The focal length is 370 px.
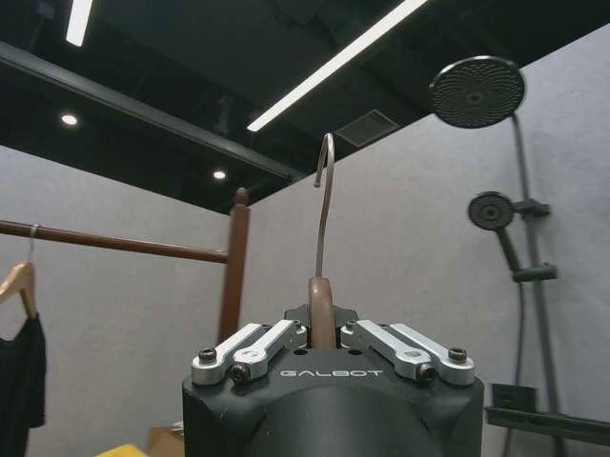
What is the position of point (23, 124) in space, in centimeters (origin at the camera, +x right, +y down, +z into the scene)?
(-328.8, -125.6, 437.4)

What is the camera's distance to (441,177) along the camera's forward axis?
137.0 centimetres

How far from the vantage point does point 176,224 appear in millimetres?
2502

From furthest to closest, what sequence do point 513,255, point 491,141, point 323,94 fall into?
point 323,94 → point 491,141 → point 513,255

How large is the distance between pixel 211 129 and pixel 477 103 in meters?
4.266

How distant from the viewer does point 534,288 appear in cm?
98.2

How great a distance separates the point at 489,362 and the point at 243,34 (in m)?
3.054

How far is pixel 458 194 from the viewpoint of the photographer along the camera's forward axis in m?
1.293

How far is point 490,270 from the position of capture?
1.137 m

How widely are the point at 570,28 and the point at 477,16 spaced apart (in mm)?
847

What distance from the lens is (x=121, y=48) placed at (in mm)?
3907

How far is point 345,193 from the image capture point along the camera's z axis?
1.789m

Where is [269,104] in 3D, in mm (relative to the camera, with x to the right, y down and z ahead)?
(-333, -1332, 3932)

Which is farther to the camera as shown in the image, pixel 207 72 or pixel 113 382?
pixel 207 72

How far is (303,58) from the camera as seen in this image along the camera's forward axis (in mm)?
3330

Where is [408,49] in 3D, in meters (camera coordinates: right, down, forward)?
(1.016, -1.706, 3.501)

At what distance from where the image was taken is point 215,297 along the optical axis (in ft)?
8.207

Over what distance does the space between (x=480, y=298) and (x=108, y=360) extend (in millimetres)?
1958

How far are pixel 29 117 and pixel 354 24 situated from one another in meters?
3.991

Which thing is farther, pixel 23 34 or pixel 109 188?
pixel 23 34

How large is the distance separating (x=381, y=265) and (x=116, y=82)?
426.6 centimetres

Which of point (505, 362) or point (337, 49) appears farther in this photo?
point (337, 49)

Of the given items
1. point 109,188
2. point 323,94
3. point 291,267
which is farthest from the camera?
point 323,94
